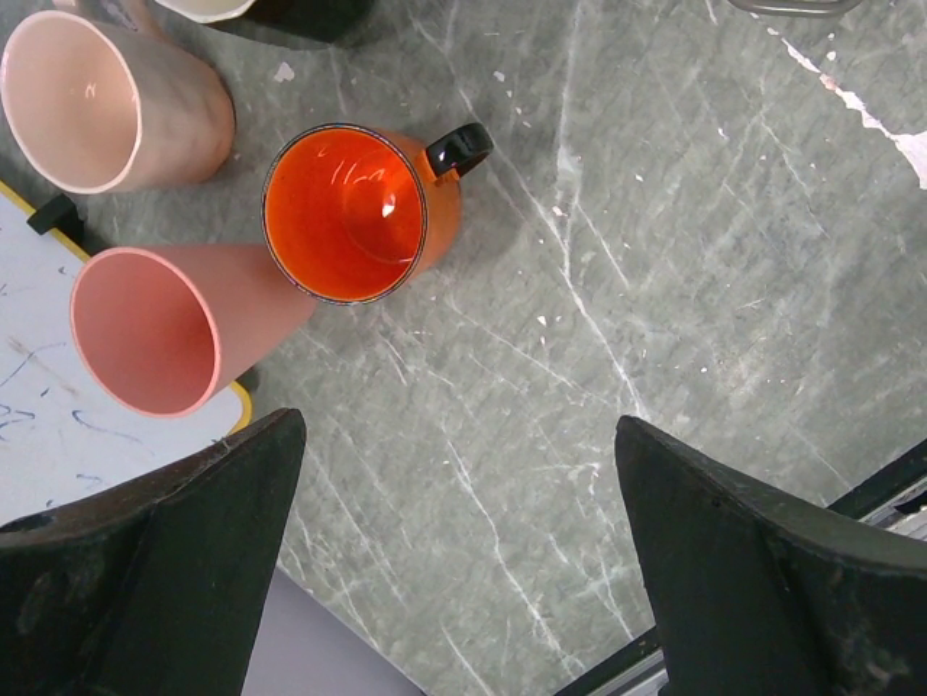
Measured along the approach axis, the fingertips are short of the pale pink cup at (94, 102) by 24.5 cm.
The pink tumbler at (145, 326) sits 25.3 cm from the gripper's fingertips.
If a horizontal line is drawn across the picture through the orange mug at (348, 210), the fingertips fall below it.
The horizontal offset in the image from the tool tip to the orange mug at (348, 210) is 7.5 cm to the left.
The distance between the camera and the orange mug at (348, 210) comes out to 35.5 cm.
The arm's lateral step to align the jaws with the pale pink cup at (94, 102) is 22.4 cm to the left.
